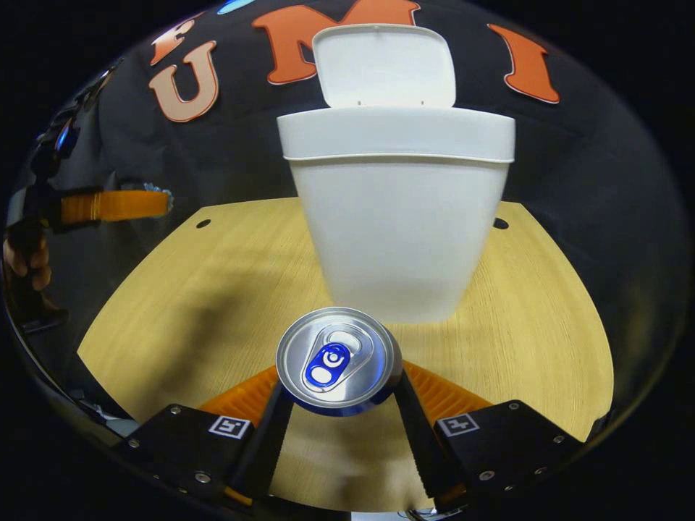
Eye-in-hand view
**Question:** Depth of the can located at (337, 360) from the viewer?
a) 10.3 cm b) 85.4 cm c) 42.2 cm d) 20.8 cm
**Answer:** a

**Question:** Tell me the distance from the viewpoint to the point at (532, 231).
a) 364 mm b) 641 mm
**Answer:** a

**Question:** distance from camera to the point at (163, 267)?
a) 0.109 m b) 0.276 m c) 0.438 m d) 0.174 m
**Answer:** c

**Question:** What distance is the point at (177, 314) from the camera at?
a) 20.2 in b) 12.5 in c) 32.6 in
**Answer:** b

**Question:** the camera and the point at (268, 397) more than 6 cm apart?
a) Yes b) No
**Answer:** a

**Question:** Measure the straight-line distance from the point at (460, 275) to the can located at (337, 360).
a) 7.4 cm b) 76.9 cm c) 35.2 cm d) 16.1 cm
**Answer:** d

